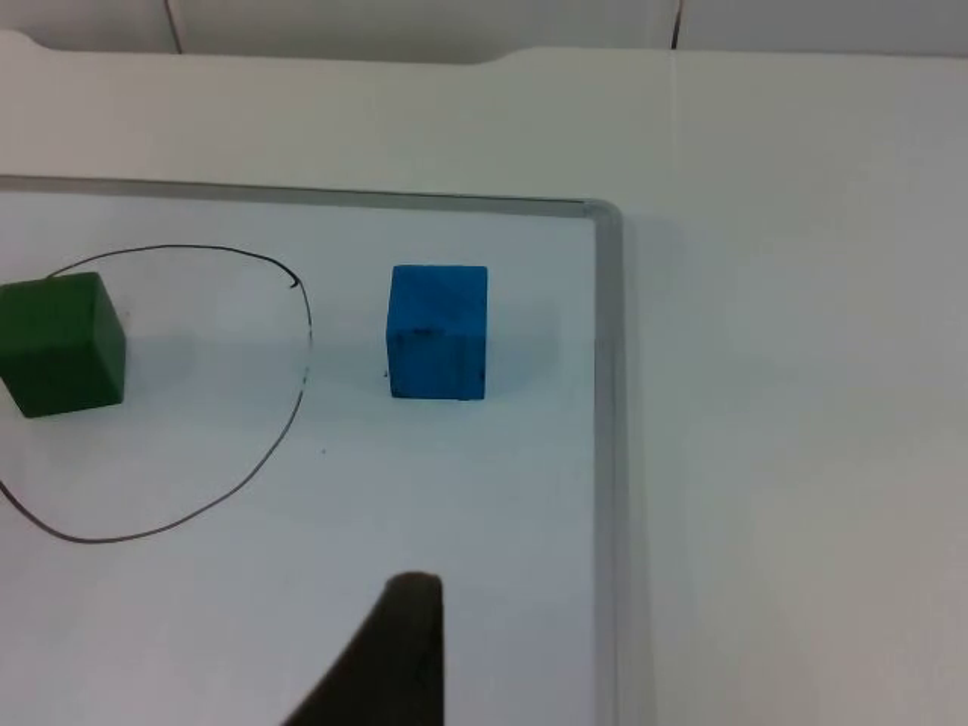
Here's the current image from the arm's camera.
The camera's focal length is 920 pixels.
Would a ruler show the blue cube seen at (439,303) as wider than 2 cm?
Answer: Yes.
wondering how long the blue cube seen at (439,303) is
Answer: 6.7 cm.
